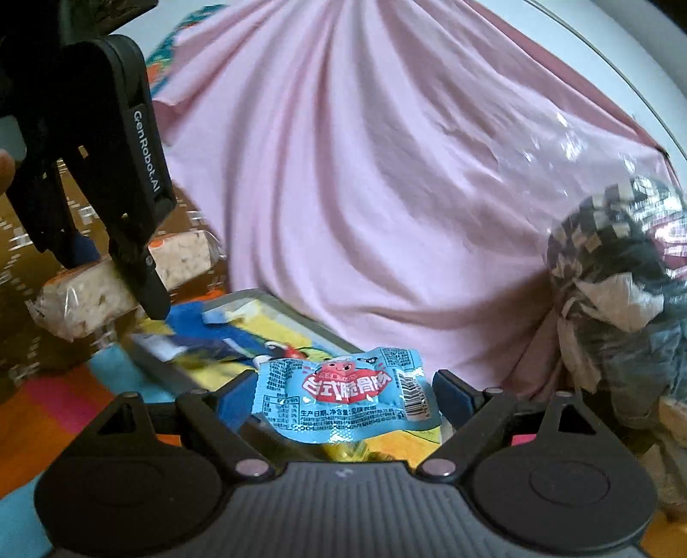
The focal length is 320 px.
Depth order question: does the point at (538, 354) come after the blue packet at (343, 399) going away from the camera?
Yes
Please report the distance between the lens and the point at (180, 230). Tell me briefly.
It's about 36.9 cm away.
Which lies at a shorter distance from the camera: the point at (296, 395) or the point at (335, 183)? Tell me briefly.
The closer one is the point at (296, 395).
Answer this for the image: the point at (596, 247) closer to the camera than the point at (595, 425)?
No
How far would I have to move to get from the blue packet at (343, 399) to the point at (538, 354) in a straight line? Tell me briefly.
Straight line: 51.6 cm.
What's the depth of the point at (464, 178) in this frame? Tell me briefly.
About 51.5 cm from the camera.
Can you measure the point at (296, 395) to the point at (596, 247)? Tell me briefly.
Approximately 38.4 cm.
